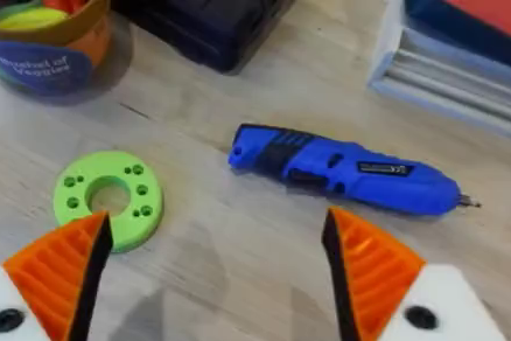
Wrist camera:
Relative to the camera, the screwdriver at pixel (343, 175) sits at a depth of thirty-six centimetres.
Measured across, the screwdriver at pixel (343, 175) comes to five centimetres.
The true length of the screwdriver at pixel (343, 175), not its pixel size, is twenty-three centimetres.
